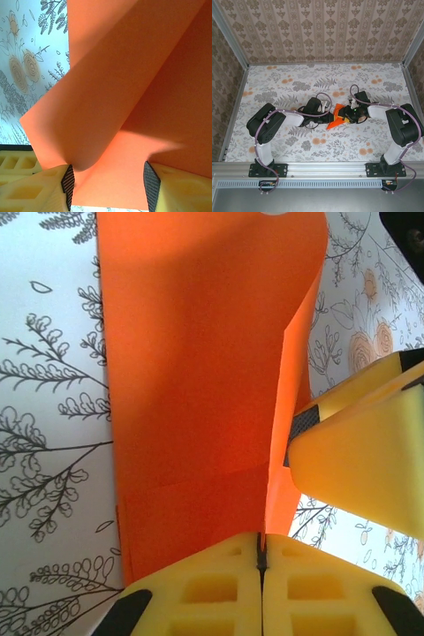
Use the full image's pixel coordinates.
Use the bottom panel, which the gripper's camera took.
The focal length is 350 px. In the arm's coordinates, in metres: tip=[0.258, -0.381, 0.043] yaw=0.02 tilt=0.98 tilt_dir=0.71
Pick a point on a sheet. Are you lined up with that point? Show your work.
Sheet: at (190, 371)
Spot straight below the gripper: (224, 542)
Error right in the picture ≈ -0.008 m
Error up in the picture ≈ 0.052 m
Picture right, in the arm's axes = (cos(yaw), sin(yaw)) = (cos(0.02), sin(0.02)) = (1.000, 0.020)
Picture up, in the arm's axes = (-sin(yaw), cos(yaw)) = (-0.020, 1.000)
Move = error right * picture right + error up * picture up = -0.008 * (1.000, 0.020) + 0.052 * (-0.020, 1.000) = (-0.009, 0.052) m
Goal = tip + move = (0.258, -0.381) + (-0.009, 0.052) = (0.249, -0.329) m
Length of the move = sqrt((-0.009)^2 + 0.052^2) = 0.053 m
Lined up (within 0.02 m)? 0.053 >= 0.02, so no
